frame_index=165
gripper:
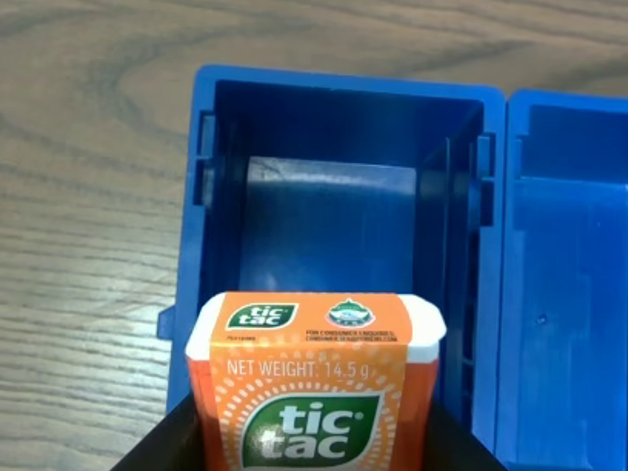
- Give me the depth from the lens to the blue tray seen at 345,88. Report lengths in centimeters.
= 15.4
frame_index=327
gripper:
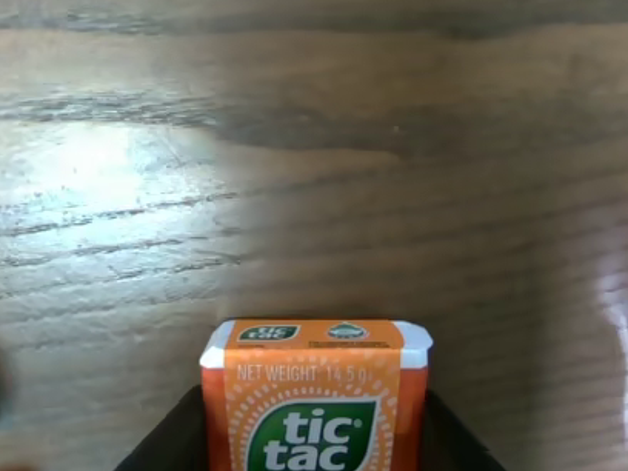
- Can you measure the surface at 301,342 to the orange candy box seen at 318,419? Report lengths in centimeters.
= 1.3
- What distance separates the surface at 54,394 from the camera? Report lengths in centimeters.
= 9.2
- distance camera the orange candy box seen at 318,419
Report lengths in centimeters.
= 8.0
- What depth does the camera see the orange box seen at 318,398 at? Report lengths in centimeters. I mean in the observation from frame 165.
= 7.2
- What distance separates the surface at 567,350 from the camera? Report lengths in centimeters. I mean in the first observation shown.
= 22.5
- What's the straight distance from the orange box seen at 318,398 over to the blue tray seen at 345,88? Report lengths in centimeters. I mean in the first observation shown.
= 10.8
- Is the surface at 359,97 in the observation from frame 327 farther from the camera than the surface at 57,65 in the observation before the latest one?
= No.
